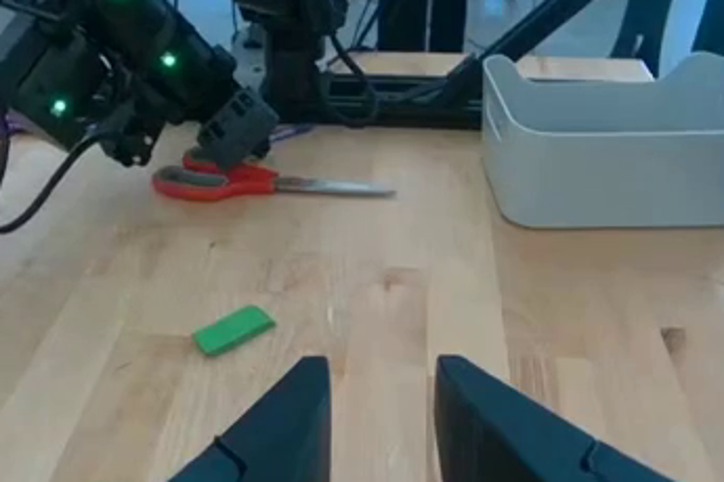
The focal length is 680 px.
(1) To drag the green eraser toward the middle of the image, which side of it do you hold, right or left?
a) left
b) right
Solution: b)
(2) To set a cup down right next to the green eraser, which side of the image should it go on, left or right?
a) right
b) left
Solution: b)
